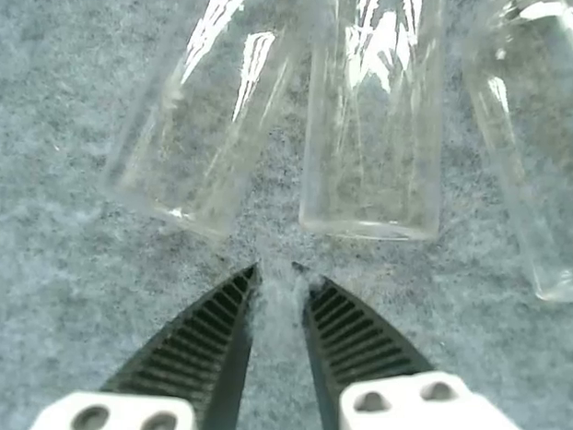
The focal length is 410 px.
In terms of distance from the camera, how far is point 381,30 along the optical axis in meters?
0.153

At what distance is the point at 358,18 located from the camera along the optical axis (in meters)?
0.154

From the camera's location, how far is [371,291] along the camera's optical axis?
14.5 centimetres

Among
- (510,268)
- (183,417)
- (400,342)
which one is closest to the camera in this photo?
(183,417)

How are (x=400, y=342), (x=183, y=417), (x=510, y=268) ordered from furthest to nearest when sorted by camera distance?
1. (x=510, y=268)
2. (x=400, y=342)
3. (x=183, y=417)

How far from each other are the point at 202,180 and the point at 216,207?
1.1 cm

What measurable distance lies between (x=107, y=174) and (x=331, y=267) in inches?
3.51

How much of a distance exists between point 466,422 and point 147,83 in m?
0.147

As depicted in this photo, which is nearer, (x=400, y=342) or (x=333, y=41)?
(x=400, y=342)

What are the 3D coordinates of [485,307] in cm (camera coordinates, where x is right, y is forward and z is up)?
(6.8, 14.2, -3.2)

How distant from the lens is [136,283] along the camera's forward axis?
0.150 metres

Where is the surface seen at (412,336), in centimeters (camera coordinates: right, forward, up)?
(4.3, 14.3, -4.1)

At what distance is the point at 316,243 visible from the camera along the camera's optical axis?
5.82 inches

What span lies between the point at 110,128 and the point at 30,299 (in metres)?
0.068

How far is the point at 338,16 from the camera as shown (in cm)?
15.5

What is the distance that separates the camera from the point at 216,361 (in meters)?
0.094

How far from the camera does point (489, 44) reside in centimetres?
15.1

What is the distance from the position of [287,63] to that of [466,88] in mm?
65

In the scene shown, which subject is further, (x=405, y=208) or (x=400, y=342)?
(x=405, y=208)

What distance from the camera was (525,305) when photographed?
14.1 cm

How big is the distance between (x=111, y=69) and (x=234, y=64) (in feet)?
0.155

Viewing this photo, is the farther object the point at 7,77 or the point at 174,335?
the point at 7,77

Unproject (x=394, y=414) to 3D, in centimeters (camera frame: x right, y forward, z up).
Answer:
(1.9, 7.3, -3.5)
